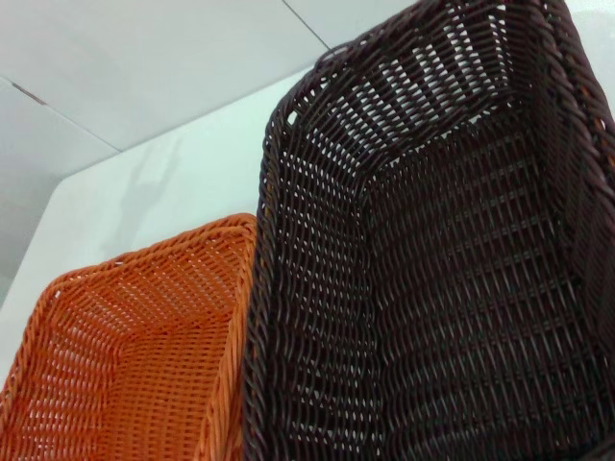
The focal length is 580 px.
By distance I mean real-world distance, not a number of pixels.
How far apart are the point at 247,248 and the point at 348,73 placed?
135 millimetres

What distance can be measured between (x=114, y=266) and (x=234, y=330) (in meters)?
0.212

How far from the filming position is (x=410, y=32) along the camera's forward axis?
0.363m

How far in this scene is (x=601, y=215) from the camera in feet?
0.828

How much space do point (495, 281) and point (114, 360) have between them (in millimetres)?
383

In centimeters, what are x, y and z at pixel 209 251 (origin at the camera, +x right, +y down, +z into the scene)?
(-7.9, 1.4, 44.0)

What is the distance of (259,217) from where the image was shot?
14.60 inches

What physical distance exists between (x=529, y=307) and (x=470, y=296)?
0.036 m

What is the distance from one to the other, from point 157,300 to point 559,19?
38.5cm

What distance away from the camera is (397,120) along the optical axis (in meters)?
0.410

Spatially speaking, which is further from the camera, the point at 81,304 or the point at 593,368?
the point at 81,304

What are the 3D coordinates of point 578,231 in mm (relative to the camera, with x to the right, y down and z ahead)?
(135, 0, 298)

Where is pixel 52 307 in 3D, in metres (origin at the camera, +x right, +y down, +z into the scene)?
(-0.241, 0.070, 0.542)

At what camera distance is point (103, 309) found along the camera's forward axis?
553 millimetres

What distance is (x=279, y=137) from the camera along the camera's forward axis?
398 mm

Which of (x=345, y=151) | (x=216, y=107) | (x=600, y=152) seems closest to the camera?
(x=600, y=152)

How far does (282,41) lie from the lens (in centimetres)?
59.2

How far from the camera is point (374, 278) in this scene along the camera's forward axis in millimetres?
402

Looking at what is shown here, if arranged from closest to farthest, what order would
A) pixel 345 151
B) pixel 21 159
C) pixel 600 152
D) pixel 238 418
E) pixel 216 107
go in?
pixel 600 152 → pixel 238 418 → pixel 345 151 → pixel 216 107 → pixel 21 159

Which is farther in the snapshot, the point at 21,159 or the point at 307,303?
the point at 21,159

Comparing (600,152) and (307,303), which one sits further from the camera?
(307,303)

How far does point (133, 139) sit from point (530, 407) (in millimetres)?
665

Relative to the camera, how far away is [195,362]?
0.490m
